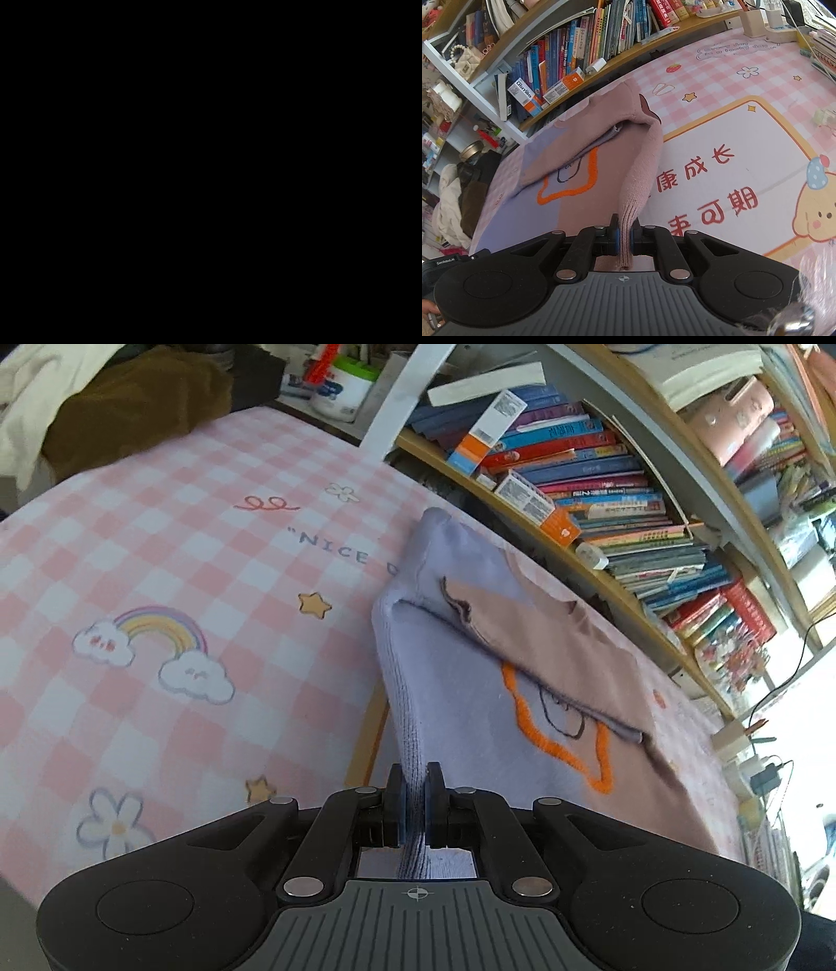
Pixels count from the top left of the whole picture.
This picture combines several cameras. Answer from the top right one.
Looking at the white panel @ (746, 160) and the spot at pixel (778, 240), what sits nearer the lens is the spot at pixel (778, 240).
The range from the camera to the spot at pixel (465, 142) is 77.5 centimeters.
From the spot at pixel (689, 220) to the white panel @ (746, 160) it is 9.4 centimeters.
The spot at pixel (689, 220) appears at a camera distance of 18.6 centimeters.
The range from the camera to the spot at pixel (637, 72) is 46.9 centimeters.
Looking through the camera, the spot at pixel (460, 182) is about 64.6 centimeters away.
